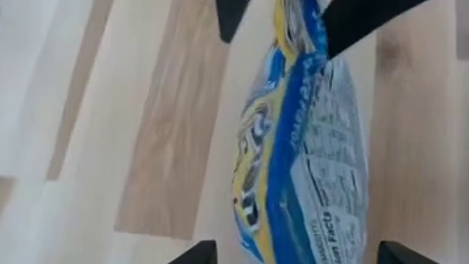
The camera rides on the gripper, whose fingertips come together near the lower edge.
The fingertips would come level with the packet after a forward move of 26 mm.
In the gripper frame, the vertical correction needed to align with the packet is 11 mm up.
